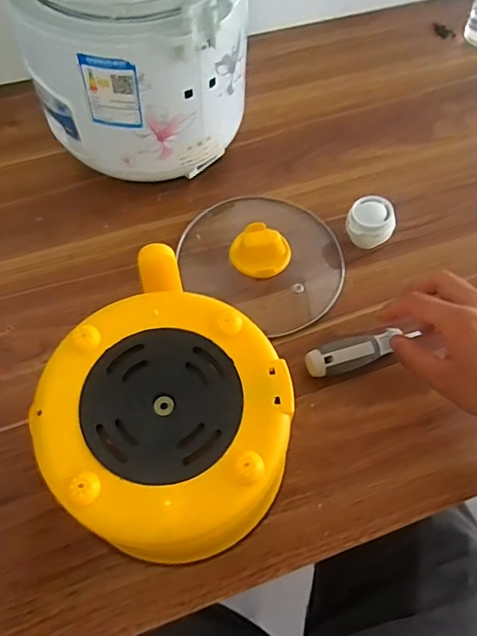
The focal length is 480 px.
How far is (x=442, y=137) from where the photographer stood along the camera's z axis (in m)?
0.57

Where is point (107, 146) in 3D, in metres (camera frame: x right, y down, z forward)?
(-0.123, -0.162, 0.457)

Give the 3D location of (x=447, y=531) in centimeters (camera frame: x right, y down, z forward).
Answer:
(21.8, 22.3, 50.4)

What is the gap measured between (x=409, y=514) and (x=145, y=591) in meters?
0.21

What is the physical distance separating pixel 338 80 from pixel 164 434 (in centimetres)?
54.1

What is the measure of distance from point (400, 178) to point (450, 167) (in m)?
0.06

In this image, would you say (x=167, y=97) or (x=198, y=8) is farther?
(x=167, y=97)

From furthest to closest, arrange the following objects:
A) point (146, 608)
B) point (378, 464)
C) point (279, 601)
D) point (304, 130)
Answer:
point (279, 601), point (304, 130), point (378, 464), point (146, 608)

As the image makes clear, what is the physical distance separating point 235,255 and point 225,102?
5.88 inches

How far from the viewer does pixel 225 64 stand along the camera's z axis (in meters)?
0.43

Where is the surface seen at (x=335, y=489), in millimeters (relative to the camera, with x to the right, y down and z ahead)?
(76, 136, 383)

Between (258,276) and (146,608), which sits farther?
(258,276)

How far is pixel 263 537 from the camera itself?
14.42 inches

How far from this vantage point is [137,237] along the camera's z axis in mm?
496

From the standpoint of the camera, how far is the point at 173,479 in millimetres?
271

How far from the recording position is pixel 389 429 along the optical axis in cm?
40.0

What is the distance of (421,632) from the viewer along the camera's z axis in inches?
17.40

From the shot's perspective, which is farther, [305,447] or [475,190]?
[475,190]

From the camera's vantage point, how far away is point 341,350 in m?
0.41

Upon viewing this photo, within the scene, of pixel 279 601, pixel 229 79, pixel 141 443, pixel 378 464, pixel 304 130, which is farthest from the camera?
pixel 279 601

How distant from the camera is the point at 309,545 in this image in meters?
0.37

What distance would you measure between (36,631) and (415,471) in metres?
0.30

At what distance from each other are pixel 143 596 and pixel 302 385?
20.0cm
